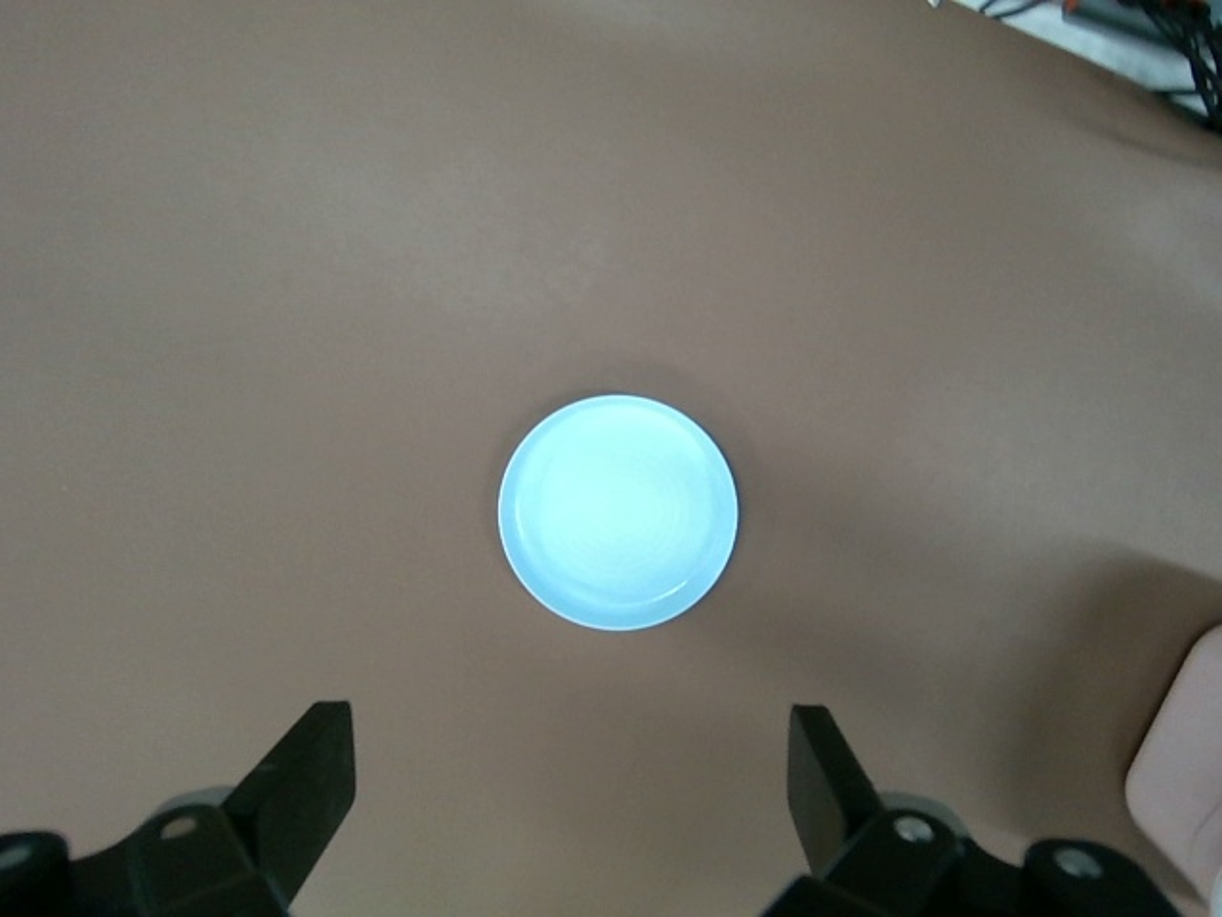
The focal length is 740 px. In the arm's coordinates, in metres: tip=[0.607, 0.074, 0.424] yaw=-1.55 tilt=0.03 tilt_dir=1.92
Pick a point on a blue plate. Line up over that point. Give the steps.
Blue plate: pixel (619, 511)
Going straight down, the gripper lands at: (619, 492)
Error right in the image ≈ 0.000 m
Error up in the image ≈ -0.015 m
Image right, in the arm's axes = (cos(yaw), sin(yaw)) = (cos(-1.55), sin(-1.55)) = (0.021, -1.000)
Image up, in the arm's axes = (-sin(yaw), cos(yaw)) = (1.000, 0.021)
Move = error right * image right + error up * image up = 0.000 * (0.021, -1.000) + (-0.015) * (1.000, 0.021) = (-0.015, 0.000) m
Target = tip + move = (0.607, 0.074) + (-0.015, 0.000) = (0.592, 0.074) m
Distance to move = sqrt((-0.015)^2 + 0.000^2) = 0.015 m
Already lined up (within 0.02 m)? 0.015 < 0.02, so yes
